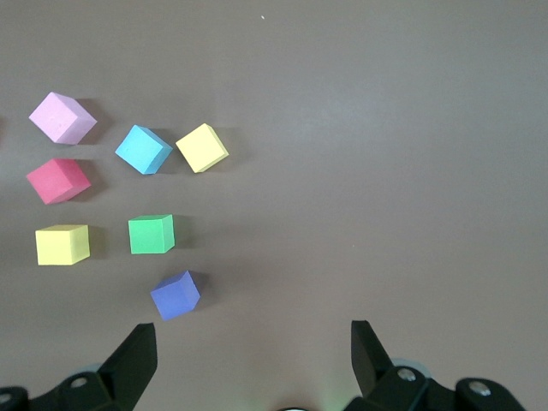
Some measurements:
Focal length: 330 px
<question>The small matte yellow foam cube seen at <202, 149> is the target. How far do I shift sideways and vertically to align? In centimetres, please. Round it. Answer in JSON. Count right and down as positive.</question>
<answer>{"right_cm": -11, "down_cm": -11}</answer>
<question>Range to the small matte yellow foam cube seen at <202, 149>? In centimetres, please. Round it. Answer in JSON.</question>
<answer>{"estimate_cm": 56}</answer>
